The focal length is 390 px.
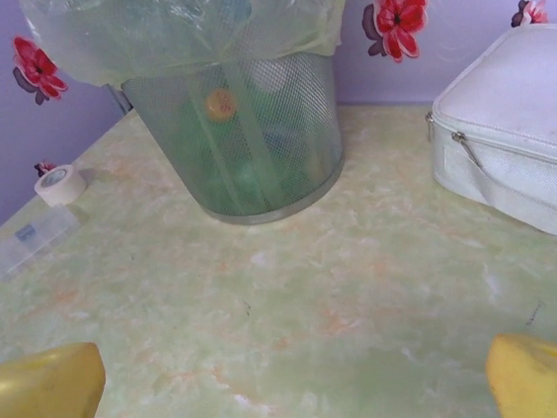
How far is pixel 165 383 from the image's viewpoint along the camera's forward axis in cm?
35.3

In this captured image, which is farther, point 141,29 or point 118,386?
point 118,386

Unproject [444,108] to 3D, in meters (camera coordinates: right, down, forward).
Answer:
(0.163, -0.098, 0.370)

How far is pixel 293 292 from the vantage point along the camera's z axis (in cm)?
38.5

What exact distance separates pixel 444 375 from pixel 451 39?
42.1cm

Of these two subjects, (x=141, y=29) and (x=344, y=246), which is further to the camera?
(x=344, y=246)

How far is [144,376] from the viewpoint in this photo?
36.5cm

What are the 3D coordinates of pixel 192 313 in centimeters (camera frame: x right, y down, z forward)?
(-9.0, 10.9, 40.1)

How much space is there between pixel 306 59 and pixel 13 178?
24.56 inches

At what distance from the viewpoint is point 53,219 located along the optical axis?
1.883 ft

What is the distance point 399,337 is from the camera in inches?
12.73

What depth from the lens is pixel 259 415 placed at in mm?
311

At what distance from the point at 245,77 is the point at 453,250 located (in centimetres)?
25.3

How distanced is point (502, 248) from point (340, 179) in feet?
0.656

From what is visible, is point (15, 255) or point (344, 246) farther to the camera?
point (15, 255)

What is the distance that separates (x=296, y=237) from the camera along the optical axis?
0.435 metres

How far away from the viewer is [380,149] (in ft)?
1.646
